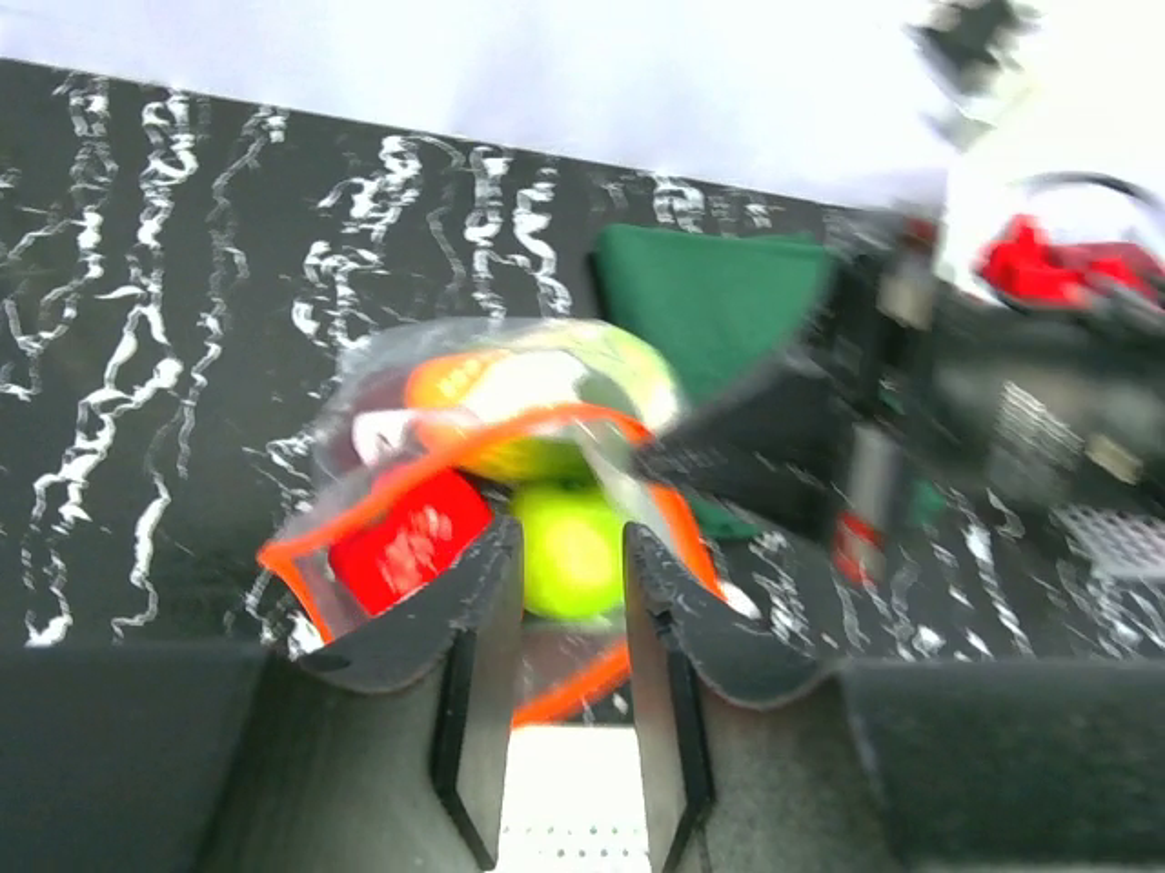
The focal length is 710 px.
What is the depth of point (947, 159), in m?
0.65
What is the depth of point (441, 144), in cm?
57.3
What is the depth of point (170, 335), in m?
0.43
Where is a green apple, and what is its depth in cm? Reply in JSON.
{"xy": [572, 531], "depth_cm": 34.6}
